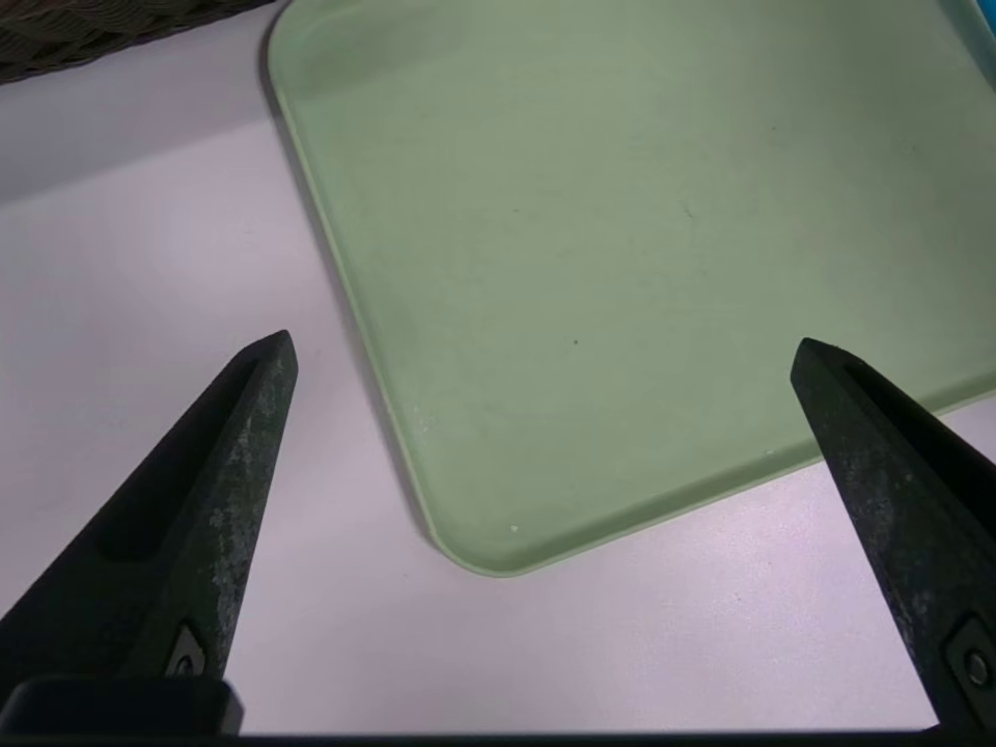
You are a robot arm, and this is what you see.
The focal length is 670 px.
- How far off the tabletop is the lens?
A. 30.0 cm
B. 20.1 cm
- A. 30.0 cm
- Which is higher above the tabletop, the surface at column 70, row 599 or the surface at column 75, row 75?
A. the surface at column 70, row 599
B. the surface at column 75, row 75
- A. the surface at column 70, row 599
